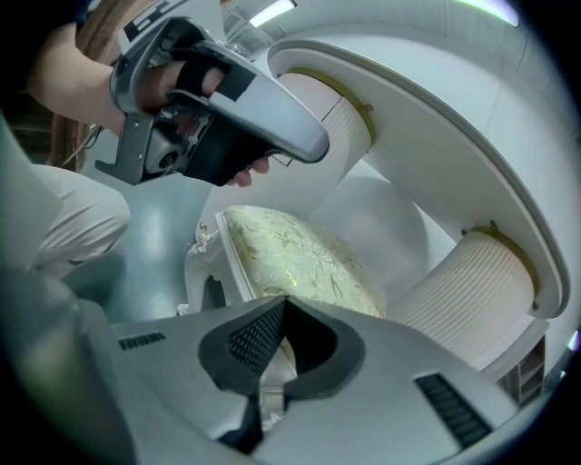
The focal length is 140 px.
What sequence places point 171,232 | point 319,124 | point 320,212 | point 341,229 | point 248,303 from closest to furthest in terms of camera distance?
point 319,124
point 248,303
point 171,232
point 341,229
point 320,212

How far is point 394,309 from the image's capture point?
29.4 cm

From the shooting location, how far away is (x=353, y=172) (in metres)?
0.678

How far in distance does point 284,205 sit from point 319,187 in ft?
0.392

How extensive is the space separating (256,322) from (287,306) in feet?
0.119

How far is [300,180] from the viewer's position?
0.362 meters

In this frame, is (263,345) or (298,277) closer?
(263,345)

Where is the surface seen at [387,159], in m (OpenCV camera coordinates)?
(0.362, -0.257, 0.407)

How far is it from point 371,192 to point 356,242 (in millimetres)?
269

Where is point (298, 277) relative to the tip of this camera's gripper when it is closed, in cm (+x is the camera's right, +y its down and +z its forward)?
(1.6, -0.7, 1.8)

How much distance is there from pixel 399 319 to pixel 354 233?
0.467m

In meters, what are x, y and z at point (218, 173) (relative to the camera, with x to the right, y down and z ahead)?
(-0.062, -0.049, 0.108)

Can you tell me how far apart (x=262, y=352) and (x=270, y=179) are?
353 millimetres

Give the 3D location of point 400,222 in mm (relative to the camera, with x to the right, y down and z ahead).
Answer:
(526, -28, 536)

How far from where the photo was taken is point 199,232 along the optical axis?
484 mm

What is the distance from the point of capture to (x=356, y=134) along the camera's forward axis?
0.302 m

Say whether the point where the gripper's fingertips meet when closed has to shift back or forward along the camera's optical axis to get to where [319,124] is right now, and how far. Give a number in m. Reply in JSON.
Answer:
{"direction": "back", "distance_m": 0.037}

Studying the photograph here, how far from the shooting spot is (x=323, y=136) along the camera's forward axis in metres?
0.075

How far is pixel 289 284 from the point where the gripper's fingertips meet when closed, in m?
0.014

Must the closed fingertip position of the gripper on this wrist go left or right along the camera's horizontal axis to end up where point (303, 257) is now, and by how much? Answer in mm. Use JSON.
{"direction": "right", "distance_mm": 23}

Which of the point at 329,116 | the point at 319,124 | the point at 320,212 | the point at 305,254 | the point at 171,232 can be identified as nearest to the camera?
the point at 319,124

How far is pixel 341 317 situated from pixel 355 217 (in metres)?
0.684

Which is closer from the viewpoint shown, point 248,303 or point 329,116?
point 248,303

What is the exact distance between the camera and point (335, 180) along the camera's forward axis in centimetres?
41.1

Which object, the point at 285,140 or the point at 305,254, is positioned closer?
the point at 285,140

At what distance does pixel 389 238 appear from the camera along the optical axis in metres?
0.563

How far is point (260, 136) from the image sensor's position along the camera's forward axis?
0.221ft
